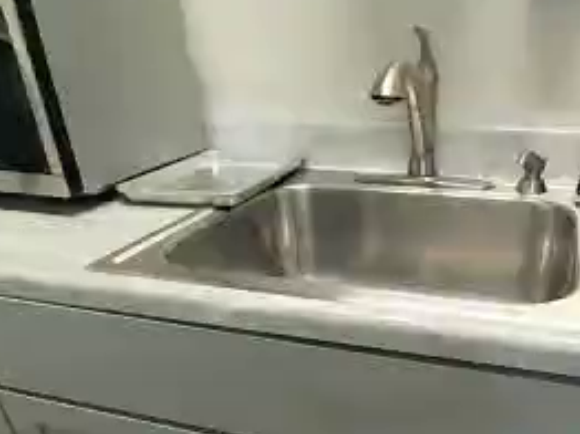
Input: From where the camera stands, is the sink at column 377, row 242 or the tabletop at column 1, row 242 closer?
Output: the tabletop
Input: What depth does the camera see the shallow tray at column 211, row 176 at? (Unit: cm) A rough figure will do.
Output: 107 centimeters
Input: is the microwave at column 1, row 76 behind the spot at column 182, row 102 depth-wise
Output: nope
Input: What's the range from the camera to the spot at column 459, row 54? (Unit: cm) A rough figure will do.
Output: 98 centimeters
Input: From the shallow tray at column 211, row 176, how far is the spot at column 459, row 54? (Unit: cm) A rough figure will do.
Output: 50 centimeters
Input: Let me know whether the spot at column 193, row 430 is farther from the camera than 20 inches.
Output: yep
